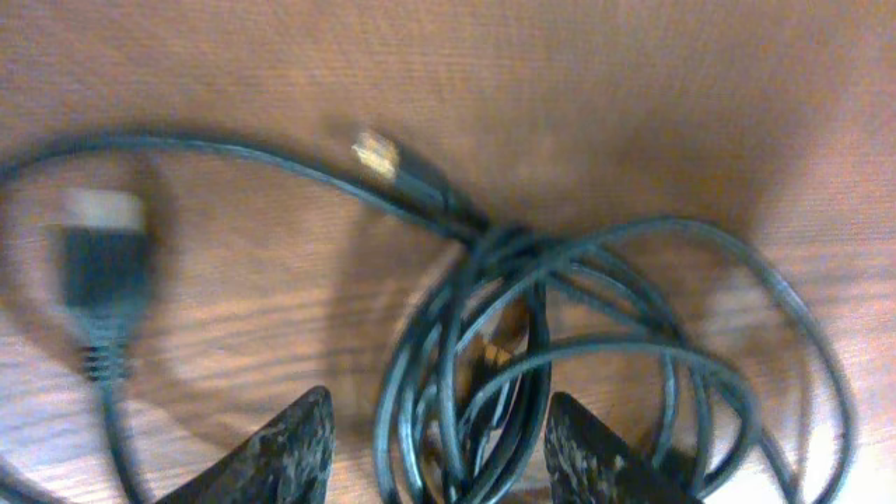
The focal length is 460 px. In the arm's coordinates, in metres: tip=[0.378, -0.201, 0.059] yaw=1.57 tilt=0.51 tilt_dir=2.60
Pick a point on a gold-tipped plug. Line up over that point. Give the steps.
Gold-tipped plug: pixel (375, 151)
Going straight down, the gripper lands at: (393, 344)
Gap right in the image ≈ -0.006 m
Gap up in the image ≈ 0.068 m
Image right, in the arm's axes = (cos(yaw), sin(yaw)) = (cos(1.57), sin(1.57)) = (0.001, 1.000)
Image up, in the arm's axes = (-sin(yaw), cos(yaw)) = (-1.000, 0.001)
Move = gap right · image right + gap up · image up = -0.006 · (0.001, 1.000) + 0.068 · (-1.000, 0.001) = (-0.068, -0.006) m
Target = tip + move = (0.378, -0.201) + (-0.068, -0.006) = (0.310, -0.207) m
Distance to move = √((-0.068)² + (-0.006)²) = 0.068 m
Lined up to begin with (within 0.02 m)? 0.068 ≥ 0.02, so no
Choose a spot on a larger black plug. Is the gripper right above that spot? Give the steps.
Larger black plug: pixel (98, 266)
Going straight down, the gripper lands at: (393, 344)
Gap right in the image ≈ -0.090 m
Gap up in the image ≈ 0.028 m
Image right, in the arm's axes = (cos(yaw), sin(yaw)) = (cos(1.57), sin(1.57)) = (0.001, 1.000)
Image up, in the arm's axes = (-sin(yaw), cos(yaw)) = (-1.000, 0.001)
Move = gap right · image right + gap up · image up = -0.090 · (0.001, 1.000) + 0.028 · (-1.000, 0.001) = (-0.028, -0.090) m
Target = tip + move = (0.378, -0.201) + (-0.028, -0.090) = (0.350, -0.291) m
Distance to move = √((-0.028)² + (-0.090)²) = 0.094 m
Lined up (within 0.02 m)? 0.094 ≥ 0.02, so no
